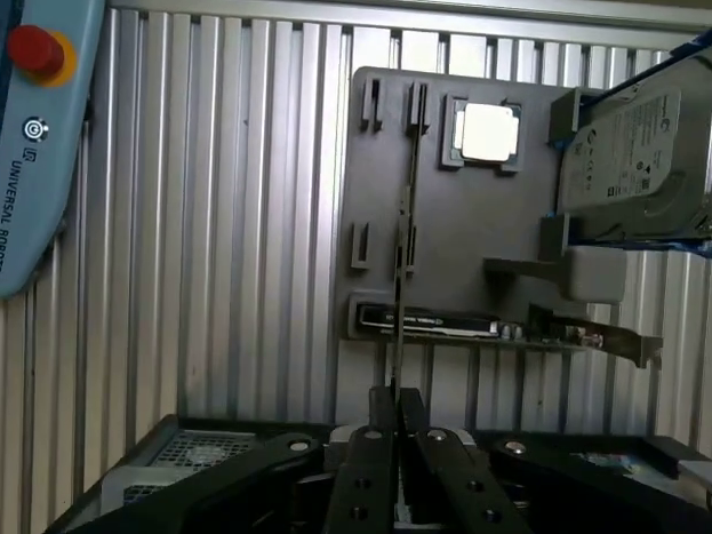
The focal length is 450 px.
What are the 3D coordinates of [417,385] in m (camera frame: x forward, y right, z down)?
(0.372, 0.051, 0.099)

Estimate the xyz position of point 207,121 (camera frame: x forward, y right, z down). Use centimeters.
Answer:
(35.6, -11.8, -11.5)

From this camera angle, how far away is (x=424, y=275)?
1.185ft

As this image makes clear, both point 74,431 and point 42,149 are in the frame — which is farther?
point 74,431

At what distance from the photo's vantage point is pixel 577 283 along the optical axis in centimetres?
22.8

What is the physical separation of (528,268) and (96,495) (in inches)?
10.88

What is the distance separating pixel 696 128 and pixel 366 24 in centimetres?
24.7

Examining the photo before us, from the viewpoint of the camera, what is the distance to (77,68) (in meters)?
0.31

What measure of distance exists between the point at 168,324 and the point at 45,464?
0.491ft

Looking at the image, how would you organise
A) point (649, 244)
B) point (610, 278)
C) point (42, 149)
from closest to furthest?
1. point (610, 278)
2. point (649, 244)
3. point (42, 149)

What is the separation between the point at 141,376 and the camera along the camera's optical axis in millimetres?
356

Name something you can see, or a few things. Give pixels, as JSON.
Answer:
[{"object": "ram", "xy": [402, 254]}]

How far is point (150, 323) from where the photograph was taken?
14.01 inches

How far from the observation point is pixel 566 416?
38.0 centimetres

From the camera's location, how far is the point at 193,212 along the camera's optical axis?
0.36 m

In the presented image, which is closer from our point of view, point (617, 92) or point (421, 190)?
point (617, 92)

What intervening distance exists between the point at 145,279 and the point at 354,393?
0.19 m

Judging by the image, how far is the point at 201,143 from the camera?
1.170 feet
